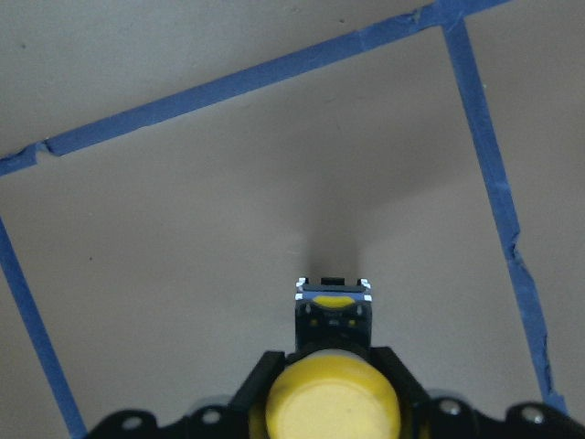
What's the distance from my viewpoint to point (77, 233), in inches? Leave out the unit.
8.4
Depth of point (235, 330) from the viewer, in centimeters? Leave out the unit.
21.4
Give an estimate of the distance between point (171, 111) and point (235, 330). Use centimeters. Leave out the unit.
11.2
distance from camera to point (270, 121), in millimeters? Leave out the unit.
199
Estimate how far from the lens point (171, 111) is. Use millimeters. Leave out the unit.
202
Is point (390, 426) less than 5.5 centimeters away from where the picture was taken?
No
